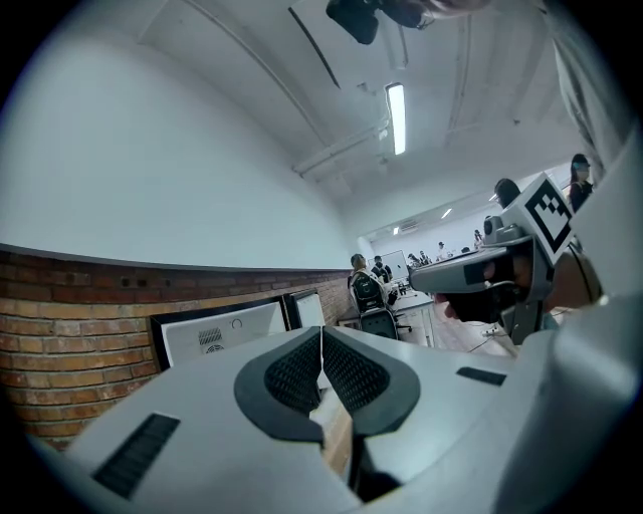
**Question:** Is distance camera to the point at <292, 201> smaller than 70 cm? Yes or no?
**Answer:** no

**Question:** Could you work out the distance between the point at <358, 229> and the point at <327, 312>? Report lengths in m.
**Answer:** about 2.040 m

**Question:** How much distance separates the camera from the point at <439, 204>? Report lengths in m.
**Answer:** about 2.515 m

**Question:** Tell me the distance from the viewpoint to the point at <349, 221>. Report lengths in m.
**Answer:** about 3.243 m

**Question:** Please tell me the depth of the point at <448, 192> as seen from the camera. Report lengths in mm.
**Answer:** about 2413 mm

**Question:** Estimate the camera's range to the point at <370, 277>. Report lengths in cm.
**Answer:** about 144.7 cm

